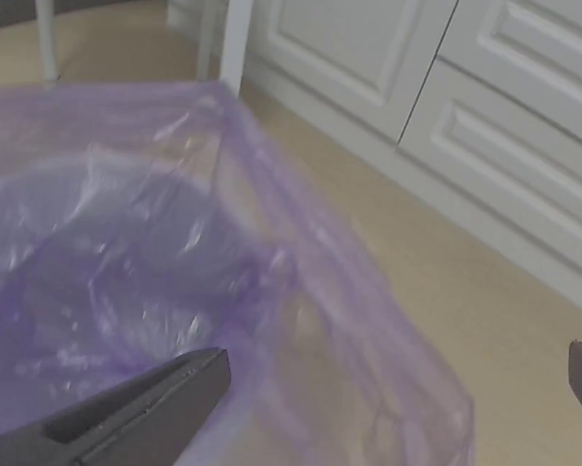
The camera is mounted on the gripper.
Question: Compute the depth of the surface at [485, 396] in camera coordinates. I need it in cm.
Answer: 42.4

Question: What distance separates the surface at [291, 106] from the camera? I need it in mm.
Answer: 773

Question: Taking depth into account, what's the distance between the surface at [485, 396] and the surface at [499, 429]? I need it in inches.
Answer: 1.8

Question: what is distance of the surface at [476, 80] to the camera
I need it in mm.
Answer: 454

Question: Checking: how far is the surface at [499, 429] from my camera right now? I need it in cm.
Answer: 39.6

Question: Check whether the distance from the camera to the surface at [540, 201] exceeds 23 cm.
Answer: yep

